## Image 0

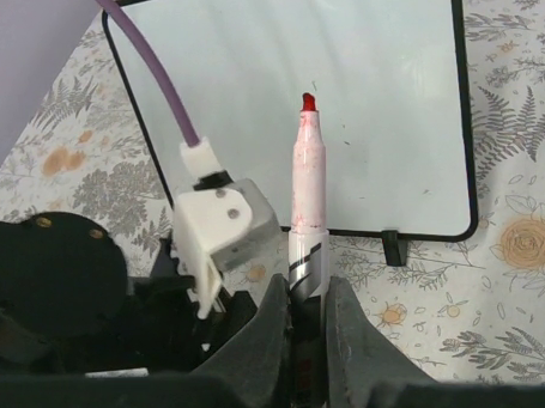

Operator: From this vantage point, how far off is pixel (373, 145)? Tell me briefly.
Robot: Roughly 0.375 m from the viewpoint.
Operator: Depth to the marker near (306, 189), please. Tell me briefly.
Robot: Close to 0.123 m.
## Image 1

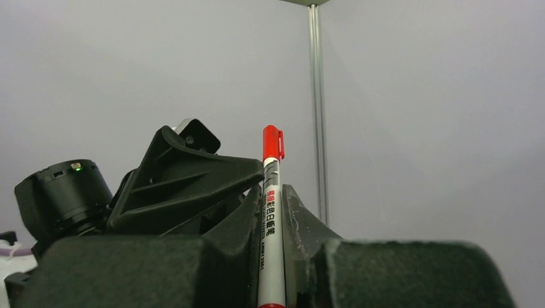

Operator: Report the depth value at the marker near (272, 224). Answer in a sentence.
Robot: Its depth is about 0.112 m.
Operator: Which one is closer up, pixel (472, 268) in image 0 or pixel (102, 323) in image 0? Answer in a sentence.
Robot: Pixel (102, 323) in image 0 sits closer.
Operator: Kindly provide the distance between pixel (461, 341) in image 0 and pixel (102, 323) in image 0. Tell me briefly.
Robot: Estimated: 0.260 m.
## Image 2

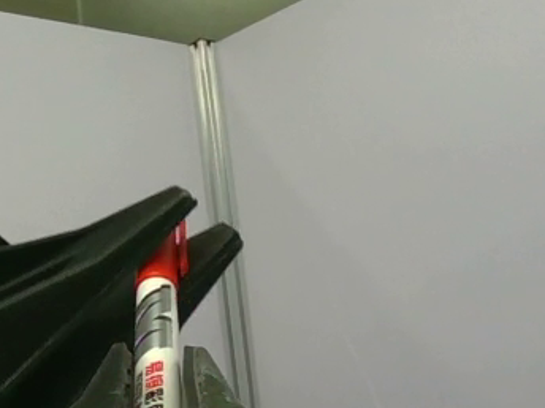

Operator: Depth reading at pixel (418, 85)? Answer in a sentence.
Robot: I'd estimate 0.861 m.
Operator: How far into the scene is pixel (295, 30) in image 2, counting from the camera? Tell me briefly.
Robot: Roughly 0.987 m.
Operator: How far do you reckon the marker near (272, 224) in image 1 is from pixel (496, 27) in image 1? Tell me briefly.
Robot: Somewhere around 0.735 m.
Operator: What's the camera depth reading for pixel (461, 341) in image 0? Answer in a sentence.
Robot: It's about 0.367 m away.
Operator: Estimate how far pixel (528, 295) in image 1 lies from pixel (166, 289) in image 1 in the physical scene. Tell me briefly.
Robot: About 0.822 m.
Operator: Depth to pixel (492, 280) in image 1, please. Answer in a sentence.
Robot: Pixel (492, 280) in image 1 sits about 0.031 m away.
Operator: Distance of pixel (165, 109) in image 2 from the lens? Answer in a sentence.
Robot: Pixel (165, 109) in image 2 sits about 1.024 m away.
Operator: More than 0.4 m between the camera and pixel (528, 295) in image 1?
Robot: yes
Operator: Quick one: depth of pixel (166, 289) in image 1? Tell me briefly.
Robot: Maybe 0.031 m.
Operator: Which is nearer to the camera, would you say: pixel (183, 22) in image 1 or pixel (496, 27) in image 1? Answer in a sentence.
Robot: It's pixel (496, 27) in image 1.
